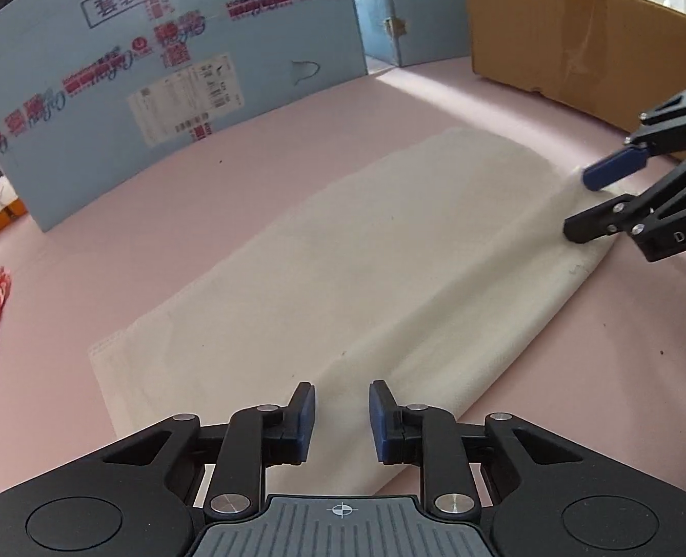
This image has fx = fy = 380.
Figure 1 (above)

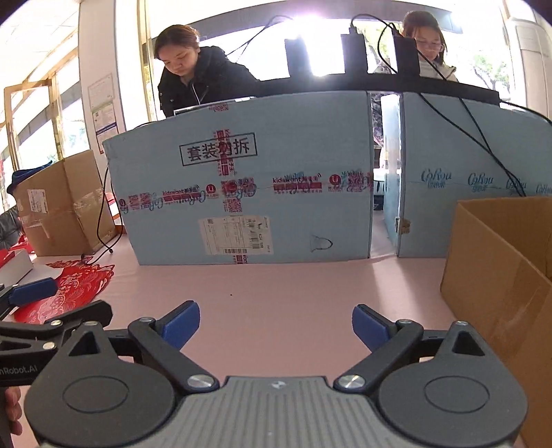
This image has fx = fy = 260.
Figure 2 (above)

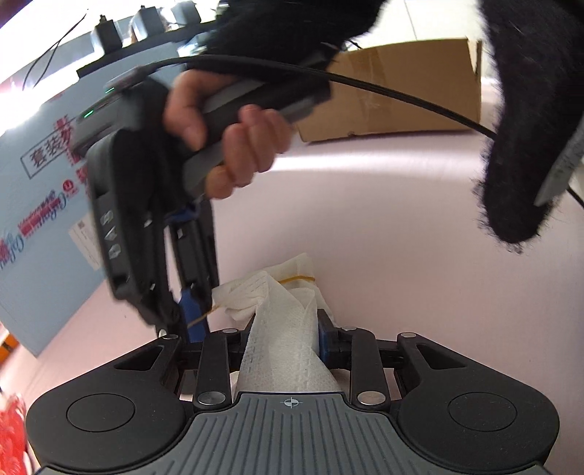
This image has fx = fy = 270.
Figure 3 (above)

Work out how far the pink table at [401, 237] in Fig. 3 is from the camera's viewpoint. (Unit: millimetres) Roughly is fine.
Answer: roughly 206mm
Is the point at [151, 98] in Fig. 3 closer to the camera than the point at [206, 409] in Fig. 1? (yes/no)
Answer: yes
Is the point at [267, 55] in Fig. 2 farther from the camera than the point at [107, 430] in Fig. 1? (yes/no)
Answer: yes
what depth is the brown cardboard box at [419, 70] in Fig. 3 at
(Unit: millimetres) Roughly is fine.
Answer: roughly 277mm
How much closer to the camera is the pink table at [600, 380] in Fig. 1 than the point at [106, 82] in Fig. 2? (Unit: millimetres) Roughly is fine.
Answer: 1211mm
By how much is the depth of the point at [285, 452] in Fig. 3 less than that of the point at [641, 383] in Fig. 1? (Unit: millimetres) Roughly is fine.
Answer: 95mm
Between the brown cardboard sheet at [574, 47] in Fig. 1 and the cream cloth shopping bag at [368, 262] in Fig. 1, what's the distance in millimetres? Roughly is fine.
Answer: roughly 305mm
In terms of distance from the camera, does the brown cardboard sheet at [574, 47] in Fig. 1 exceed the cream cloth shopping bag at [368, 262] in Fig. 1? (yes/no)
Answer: yes
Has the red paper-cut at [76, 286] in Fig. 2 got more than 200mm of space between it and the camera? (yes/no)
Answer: yes
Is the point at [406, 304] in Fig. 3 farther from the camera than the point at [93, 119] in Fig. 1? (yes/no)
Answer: no
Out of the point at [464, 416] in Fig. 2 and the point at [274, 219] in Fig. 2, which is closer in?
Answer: the point at [464, 416] in Fig. 2
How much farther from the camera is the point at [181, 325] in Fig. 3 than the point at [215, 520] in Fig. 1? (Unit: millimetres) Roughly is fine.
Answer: 94mm
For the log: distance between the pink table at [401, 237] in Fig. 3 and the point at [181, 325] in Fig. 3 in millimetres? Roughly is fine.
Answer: roughly 172mm
